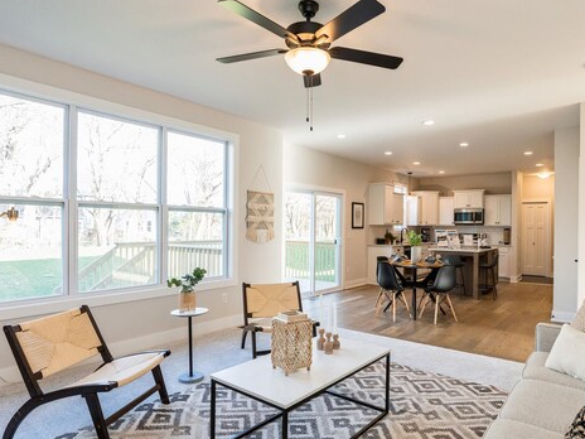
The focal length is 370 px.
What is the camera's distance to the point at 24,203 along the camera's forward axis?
3.44 m

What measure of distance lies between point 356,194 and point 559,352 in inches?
241

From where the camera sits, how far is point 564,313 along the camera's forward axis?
4.61 metres

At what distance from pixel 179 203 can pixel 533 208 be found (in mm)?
8753

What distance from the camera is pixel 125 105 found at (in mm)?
3957

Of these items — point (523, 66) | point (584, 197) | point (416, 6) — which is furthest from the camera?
point (584, 197)

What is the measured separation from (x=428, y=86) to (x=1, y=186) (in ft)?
12.7

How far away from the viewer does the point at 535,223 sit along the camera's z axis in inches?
351

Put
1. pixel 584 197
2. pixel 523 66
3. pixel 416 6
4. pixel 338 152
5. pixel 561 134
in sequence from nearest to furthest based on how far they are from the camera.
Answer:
pixel 416 6, pixel 523 66, pixel 584 197, pixel 561 134, pixel 338 152

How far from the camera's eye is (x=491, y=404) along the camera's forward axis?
2457 millimetres

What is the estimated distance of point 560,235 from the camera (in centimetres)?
468

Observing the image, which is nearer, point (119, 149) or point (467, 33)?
point (467, 33)

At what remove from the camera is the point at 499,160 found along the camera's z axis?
285 inches

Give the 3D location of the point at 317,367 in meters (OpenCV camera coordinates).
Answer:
(0.16, 0.90, 2.20)

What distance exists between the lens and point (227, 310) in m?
4.78

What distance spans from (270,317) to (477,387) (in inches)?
77.9

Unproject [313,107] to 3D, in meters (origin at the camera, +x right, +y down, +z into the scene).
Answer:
(0.27, -1.32, 4.46)

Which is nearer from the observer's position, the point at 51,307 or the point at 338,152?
the point at 51,307

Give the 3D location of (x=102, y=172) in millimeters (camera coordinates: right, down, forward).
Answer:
(-1839, -457, 3902)

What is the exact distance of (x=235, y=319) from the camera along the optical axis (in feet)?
15.9

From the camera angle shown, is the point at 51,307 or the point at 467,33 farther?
the point at 51,307

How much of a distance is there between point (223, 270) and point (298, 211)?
230 centimetres

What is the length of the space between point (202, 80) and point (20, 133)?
5.18 ft
